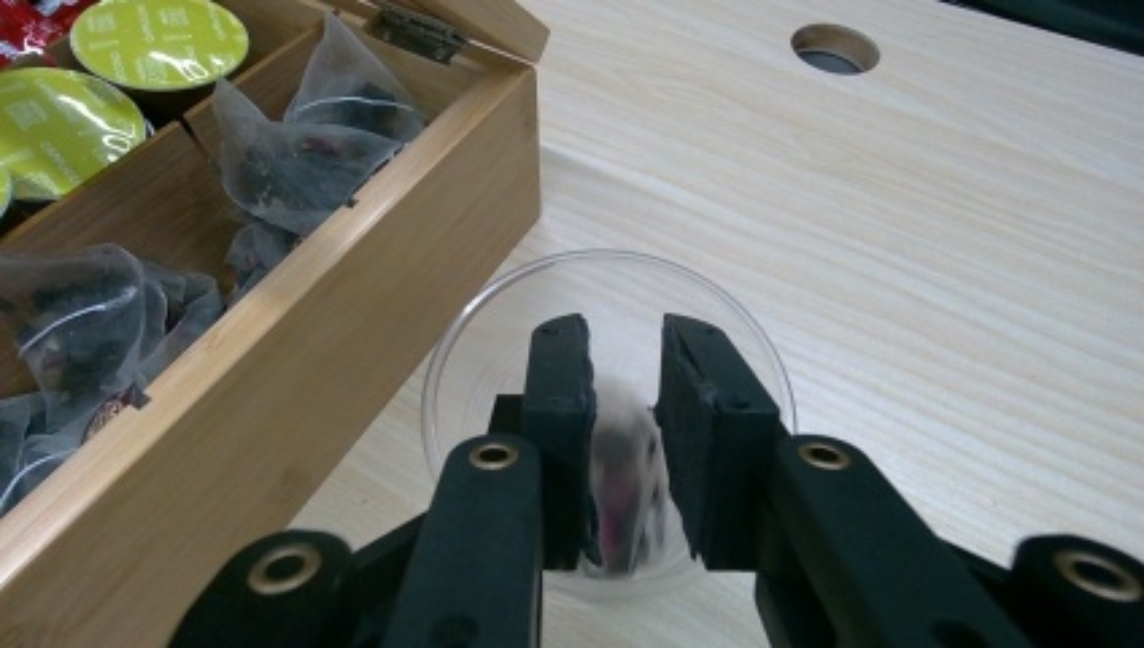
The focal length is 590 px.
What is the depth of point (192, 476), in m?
0.14
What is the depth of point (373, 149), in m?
0.19
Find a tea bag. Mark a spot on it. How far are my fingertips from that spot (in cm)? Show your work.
Where the fingertips would meet: at (617, 357), depth: about 11.2 cm
Tea bag: at (352, 95), depth: about 19.5 cm
Forward = object depth - fingertip depth = 19.5 - 11.2 = 8.3 cm
Right of the fingertips: about -8.2 cm
Down from the fingertips: about -8.3 cm
Distance = sqrt(forward^2 + right^2 + down^2) = sqrt(8.3^2 + (-8.2)^2 + (-8.3)^2) = 14.3 cm
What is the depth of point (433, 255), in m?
0.19
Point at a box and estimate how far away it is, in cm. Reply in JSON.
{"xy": [192, 479], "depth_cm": 14.1}
